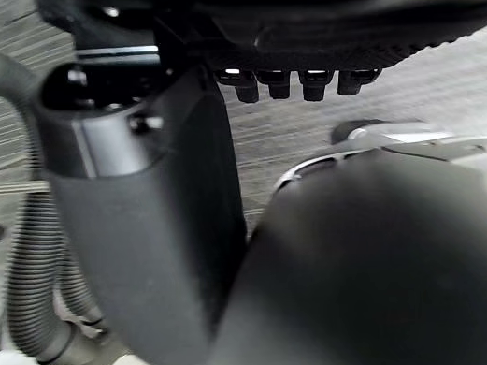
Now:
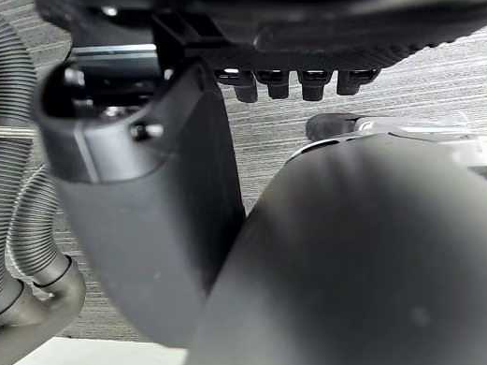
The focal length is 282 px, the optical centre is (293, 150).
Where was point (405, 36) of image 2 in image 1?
on the gripper
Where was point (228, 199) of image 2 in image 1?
on the gripper
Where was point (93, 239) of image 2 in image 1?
on the gripper
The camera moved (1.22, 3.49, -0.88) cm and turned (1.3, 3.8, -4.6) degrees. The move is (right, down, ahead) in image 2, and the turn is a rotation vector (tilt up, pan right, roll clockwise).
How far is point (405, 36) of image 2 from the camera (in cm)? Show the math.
Match in image 1: it moves with the camera, so can't triangulate
Depth by eye ≈ 6.1 cm
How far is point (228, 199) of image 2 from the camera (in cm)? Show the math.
Match in image 1: it moves with the camera, so can't triangulate
Depth by eye ≈ 8.0 cm
